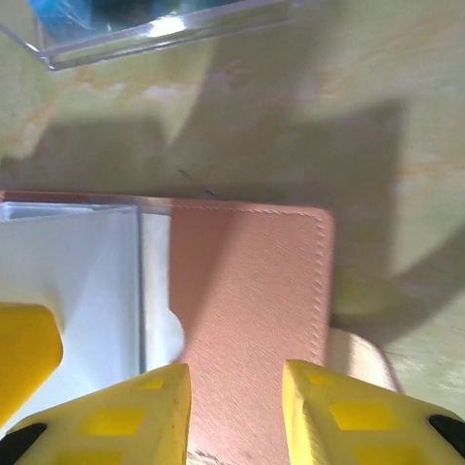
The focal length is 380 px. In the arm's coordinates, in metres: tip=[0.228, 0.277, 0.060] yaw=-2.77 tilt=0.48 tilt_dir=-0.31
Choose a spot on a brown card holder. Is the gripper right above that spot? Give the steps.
Brown card holder: pixel (249, 268)
Going straight down, the gripper lands at: (273, 331)
Offset right in the image ≈ -0.007 m
Offset up in the image ≈ 0.020 m
Image right, in the arm's axes = (cos(yaw), sin(yaw)) = (cos(-2.77), sin(-2.77)) = (-0.932, -0.363)
Image up, in the arm's axes = (-sin(yaw), cos(yaw)) = (0.363, -0.932)
Move = offset right × image right + offset up × image up = -0.007 × (-0.932, -0.363) + 0.020 × (0.363, -0.932) = (0.014, -0.016) m
New position = tip + move = (0.228, 0.277) + (0.014, -0.016) = (0.242, 0.261) m
Length of the move = √(0.014² + (-0.016)²) = 0.021 m
Lined up (within 0.02 m)? 0.021 ≥ 0.02, so no
